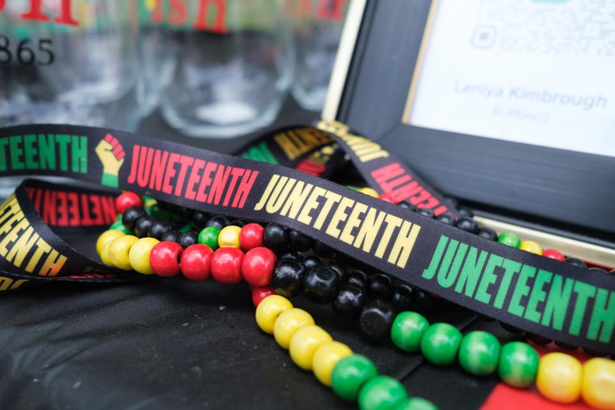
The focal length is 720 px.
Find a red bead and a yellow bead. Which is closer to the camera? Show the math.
Red bead: at (196, 262), depth ~ 17.7 cm
Yellow bead: at (559, 377), depth ~ 14.9 cm
Depths: 14.9 < 17.7
Answer: yellow bead
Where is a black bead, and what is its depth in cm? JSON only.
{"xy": [377, 319], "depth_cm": 16.3}
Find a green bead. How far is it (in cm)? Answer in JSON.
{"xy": [352, 375], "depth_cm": 14.6}
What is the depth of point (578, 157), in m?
0.20
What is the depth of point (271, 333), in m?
0.17
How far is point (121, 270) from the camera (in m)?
0.19
